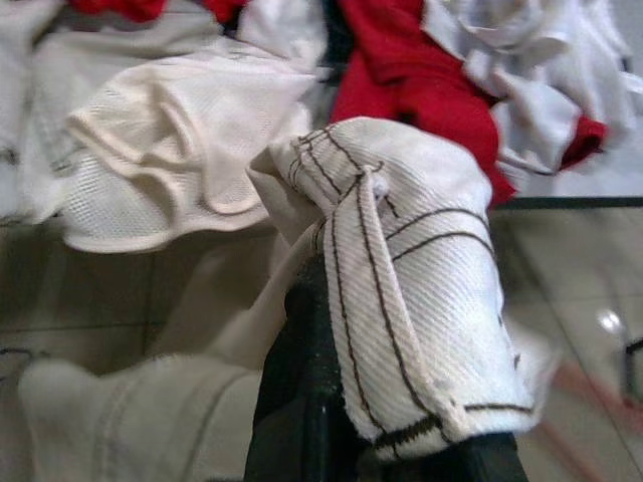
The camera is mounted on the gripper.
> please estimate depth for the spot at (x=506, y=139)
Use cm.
Close to 31.3 centimeters.
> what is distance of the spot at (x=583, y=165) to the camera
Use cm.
Close to 37.1 centimeters.
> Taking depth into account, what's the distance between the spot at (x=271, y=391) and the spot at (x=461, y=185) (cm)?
~5.4 centimeters
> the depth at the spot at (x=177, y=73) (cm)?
About 28.9 centimeters from the camera.
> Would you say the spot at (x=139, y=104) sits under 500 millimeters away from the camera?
yes
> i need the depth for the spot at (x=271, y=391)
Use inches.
Roughly 2.6 inches from the viewpoint.
